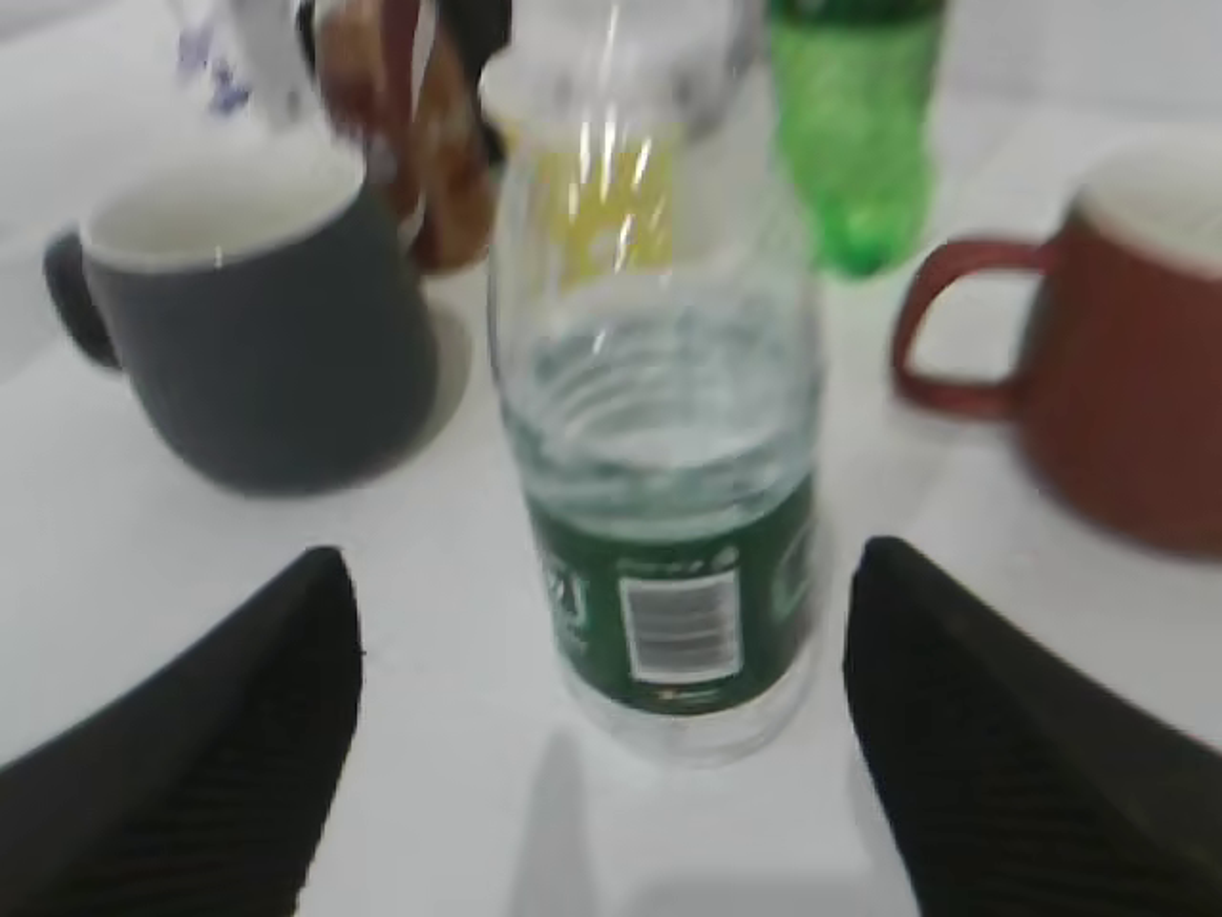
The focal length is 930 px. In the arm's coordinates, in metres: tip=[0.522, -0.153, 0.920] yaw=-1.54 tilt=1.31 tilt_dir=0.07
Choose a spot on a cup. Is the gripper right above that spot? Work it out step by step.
Cup: pixel (243, 281)
Spot straight below the gripper: below the image
Error right in the image ≈ -0.089 m
Error up in the image ≈ 0.124 m
Image right, in the arm's axes = (cos(yaw), sin(yaw)) = (cos(-1.54), sin(-1.54)) = (0.031, -1.000)
Image up, in the arm's axes = (-sin(yaw), cos(yaw)) = (1.000, 0.031)
Move = error right × image right + error up × image up = -0.089 × (0.031, -1.000) + 0.124 × (1.000, 0.031) = (0.121, 0.093) m
New position = tip + move = (0.522, -0.153) + (0.121, 0.093) = (0.643, -0.060) m
Distance to move = √(0.121² + 0.093²) = 0.153 m
Lined up (within 0.02 m)? 0.153 ≥ 0.02, so no
